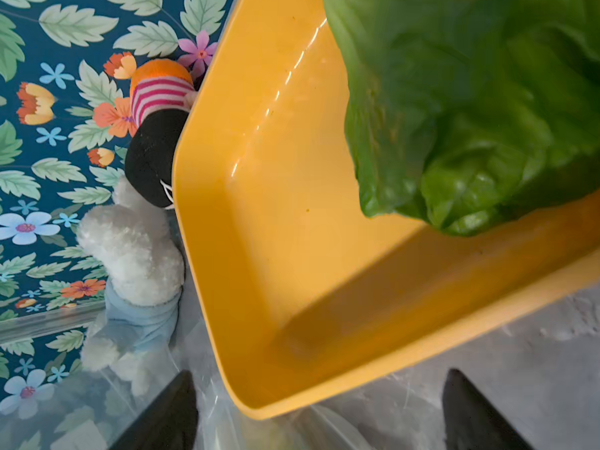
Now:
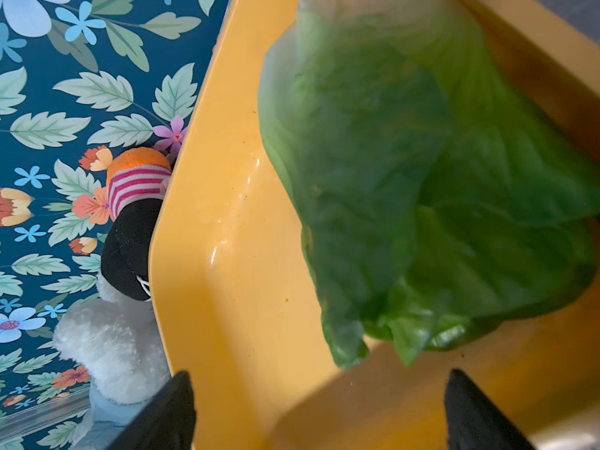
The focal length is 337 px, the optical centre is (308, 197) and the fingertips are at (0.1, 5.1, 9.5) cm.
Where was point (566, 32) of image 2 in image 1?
out of view
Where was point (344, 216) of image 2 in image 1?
[420, 53]
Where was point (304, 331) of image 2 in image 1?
[322, 237]
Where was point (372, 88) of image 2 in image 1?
out of view
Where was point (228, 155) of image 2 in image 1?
[261, 63]
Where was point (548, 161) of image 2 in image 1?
out of view
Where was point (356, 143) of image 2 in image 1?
out of view
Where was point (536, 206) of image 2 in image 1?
out of view
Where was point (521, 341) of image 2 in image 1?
[539, 235]
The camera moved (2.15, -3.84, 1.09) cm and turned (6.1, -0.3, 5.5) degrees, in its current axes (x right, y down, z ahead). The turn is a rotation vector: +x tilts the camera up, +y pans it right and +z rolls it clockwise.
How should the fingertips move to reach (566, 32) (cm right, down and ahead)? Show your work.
Same point in image 1: out of view, so can't triangulate
Depth by eye ≈ 8.8 cm
Right of the camera ≈ 6.7 cm
Down from the camera ≈ -4.0 cm
Offset = (right, down, depth) - fingertips = (6.7, -4.0, 8.8) - (0.1, 5.1, 9.5) = (6.6, -9.1, -0.7) cm
Between the fingers? no
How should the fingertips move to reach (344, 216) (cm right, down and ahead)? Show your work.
Same point in image 1: (420, 53)
Lens distortion: small, but non-square pixels can throw off triangulation
Depth by eye ≈ 10.2 cm
Right of the camera = (x - centre x) * depth / focal length = (344 - 308) * 10.2 / 337 = 1.1 cm
Down from the camera = (y - centre y) * depth / focal length = (216 - 197) * 10.2 / 337 = 0.6 cm
Offset = (right, down, depth) - fingertips = (1.1, 0.6, 10.2) - (0.1, 5.1, 9.5) = (1.0, -4.5, 0.7) cm
Between the fingers? no
